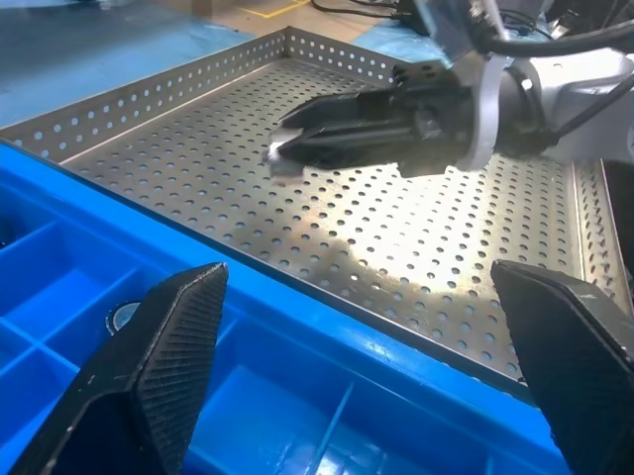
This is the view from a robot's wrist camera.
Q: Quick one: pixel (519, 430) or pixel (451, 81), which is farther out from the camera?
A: Pixel (451, 81) lies farther out.
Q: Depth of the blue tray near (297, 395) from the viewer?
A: Roughly 19.1 centimetres.
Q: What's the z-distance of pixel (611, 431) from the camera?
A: Around 6.3 centimetres.
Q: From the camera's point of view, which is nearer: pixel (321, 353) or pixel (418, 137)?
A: The closer one is pixel (321, 353).
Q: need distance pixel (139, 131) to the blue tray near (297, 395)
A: Estimated: 29.6 centimetres.
